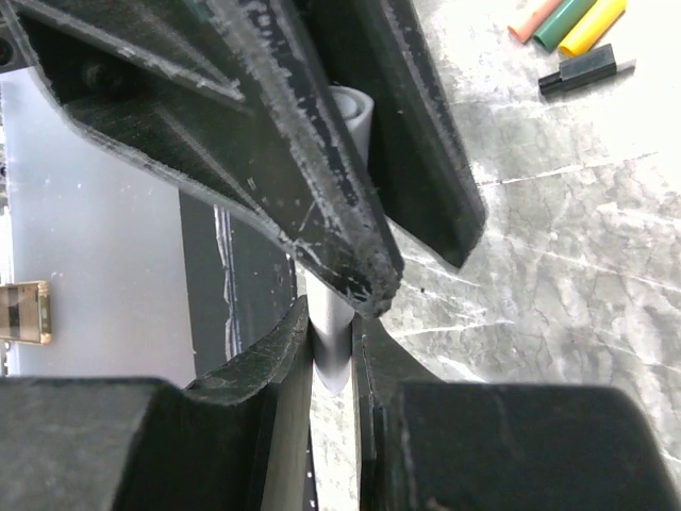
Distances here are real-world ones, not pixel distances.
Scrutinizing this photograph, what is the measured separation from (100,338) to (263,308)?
24.1 centimetres

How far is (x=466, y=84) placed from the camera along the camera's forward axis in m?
0.24

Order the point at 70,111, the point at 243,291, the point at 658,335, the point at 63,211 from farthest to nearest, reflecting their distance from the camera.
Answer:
the point at 63,211 → the point at 243,291 → the point at 658,335 → the point at 70,111

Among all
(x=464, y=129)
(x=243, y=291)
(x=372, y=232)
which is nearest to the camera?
(x=372, y=232)

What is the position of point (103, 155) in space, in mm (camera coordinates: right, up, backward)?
(-260, 103, -441)

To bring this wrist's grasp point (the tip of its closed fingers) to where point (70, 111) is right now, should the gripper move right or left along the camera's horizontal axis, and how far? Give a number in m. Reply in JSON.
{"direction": "left", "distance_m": 0.051}

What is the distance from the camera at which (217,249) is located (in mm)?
346

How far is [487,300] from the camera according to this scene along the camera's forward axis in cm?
23.5

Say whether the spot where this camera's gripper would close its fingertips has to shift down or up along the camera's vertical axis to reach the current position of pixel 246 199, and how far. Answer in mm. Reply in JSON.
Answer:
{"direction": "up", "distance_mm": 28}

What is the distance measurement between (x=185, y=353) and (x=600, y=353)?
317 millimetres

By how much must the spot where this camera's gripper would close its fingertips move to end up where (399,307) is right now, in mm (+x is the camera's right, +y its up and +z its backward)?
(37, -15, -114)

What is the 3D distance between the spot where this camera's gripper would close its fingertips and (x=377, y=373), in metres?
0.07

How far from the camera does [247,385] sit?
0.240 feet

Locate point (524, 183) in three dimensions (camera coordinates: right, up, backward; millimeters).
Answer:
(94, 37, -224)

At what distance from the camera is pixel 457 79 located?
0.796 ft

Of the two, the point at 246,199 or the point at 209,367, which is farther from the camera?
the point at 209,367

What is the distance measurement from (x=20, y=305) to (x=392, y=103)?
2.095 feet

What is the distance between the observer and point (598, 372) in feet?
0.68

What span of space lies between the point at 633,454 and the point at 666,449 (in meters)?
0.22

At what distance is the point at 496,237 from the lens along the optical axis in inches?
9.12

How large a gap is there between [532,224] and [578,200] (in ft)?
0.08

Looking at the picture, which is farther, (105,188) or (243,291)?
(105,188)

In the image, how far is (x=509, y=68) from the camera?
8.94 inches

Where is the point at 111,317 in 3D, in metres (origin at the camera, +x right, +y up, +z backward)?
(-0.248, -0.067, -0.434)

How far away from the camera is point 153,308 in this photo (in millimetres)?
394

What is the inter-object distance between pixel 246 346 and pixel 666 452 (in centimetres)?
26.8

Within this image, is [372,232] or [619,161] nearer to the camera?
[372,232]
